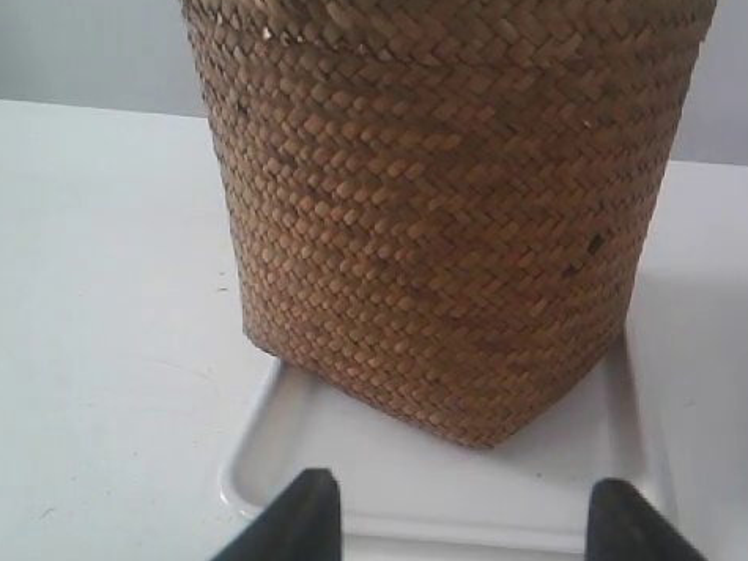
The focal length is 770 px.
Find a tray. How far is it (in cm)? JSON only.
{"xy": [414, 486], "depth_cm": 33.5}
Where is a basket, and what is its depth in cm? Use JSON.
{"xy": [443, 150], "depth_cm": 25.0}
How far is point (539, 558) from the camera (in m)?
0.302
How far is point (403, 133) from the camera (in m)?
0.248
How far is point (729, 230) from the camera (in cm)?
56.1
